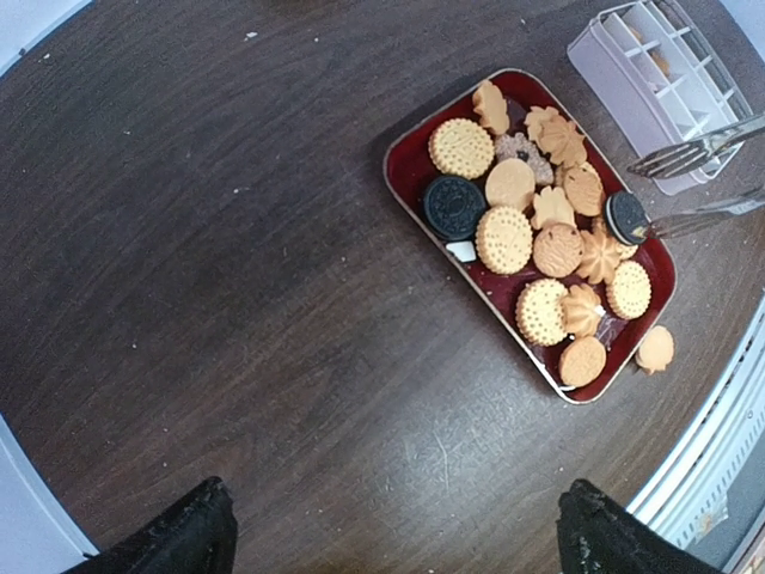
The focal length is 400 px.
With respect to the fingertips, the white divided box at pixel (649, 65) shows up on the right side of the frame.
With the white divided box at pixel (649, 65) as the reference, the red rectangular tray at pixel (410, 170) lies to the left in the picture.
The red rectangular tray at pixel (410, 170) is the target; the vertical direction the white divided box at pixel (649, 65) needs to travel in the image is down.
